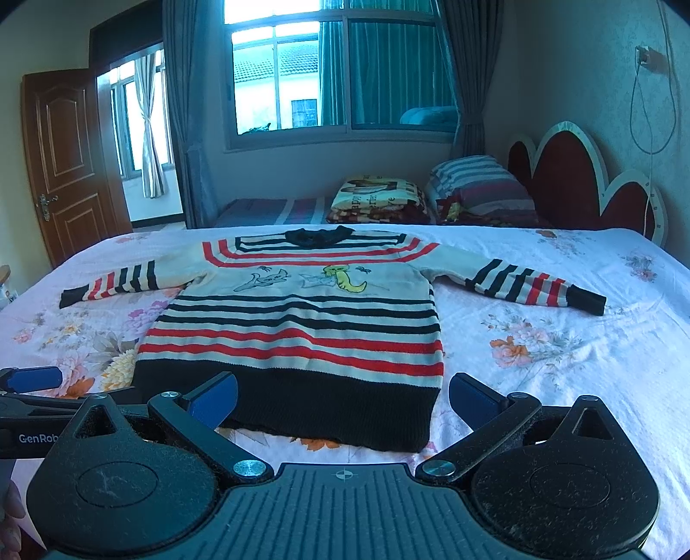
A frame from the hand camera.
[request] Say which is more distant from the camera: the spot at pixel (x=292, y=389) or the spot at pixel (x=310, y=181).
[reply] The spot at pixel (x=310, y=181).
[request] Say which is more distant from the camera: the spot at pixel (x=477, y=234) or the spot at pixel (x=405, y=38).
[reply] The spot at pixel (x=405, y=38).
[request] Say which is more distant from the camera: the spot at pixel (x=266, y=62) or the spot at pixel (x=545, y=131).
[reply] The spot at pixel (x=266, y=62).
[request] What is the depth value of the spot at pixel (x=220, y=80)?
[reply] 1.70 m.
